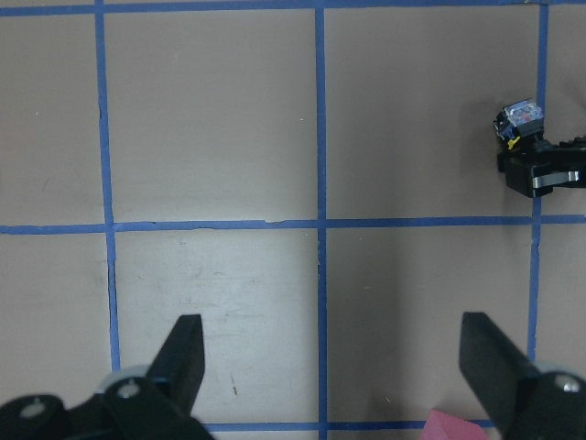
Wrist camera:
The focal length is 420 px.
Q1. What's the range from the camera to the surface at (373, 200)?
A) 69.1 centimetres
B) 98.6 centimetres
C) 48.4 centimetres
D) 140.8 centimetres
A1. C) 48.4 centimetres

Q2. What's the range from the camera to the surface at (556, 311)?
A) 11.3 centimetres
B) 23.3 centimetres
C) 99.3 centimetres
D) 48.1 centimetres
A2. D) 48.1 centimetres

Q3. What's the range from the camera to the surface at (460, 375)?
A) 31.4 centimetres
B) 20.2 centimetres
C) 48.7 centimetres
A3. C) 48.7 centimetres

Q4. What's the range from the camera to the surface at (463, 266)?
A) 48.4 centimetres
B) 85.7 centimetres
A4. A) 48.4 centimetres

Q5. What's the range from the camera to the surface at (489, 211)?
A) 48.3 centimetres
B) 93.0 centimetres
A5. A) 48.3 centimetres

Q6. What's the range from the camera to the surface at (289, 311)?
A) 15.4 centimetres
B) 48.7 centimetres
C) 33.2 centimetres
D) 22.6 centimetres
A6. B) 48.7 centimetres

